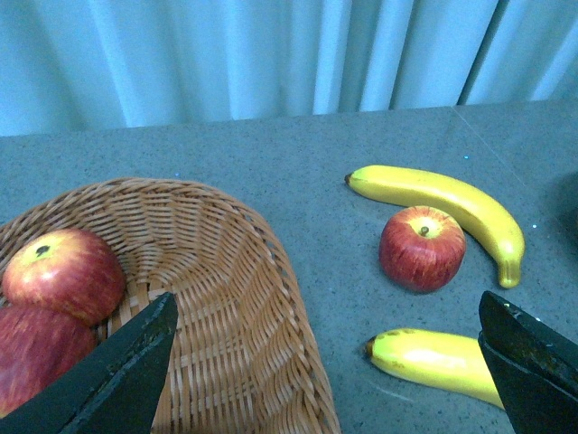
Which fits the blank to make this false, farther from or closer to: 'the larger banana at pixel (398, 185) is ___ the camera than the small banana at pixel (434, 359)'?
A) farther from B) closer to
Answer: B)
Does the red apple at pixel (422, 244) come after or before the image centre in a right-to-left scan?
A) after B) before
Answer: B)
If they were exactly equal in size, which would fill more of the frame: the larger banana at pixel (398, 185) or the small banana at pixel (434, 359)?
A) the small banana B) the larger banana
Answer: A)
